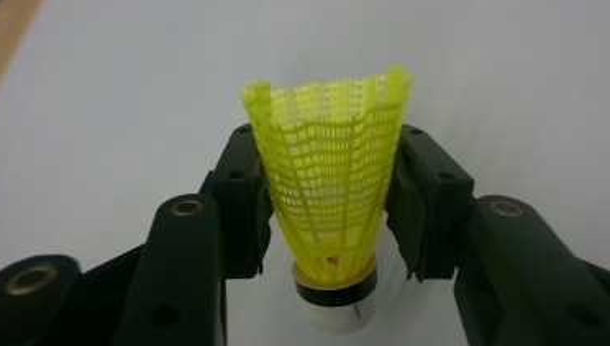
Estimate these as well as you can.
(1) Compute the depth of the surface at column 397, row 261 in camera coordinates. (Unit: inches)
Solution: 6 inches
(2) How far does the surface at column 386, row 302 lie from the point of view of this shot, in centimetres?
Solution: 14 centimetres
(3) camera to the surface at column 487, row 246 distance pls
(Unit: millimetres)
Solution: 69 millimetres
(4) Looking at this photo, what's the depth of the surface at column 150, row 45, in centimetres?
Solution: 21 centimetres
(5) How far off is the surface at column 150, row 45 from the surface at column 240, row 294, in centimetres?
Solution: 16 centimetres
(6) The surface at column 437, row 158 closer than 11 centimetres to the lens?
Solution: yes
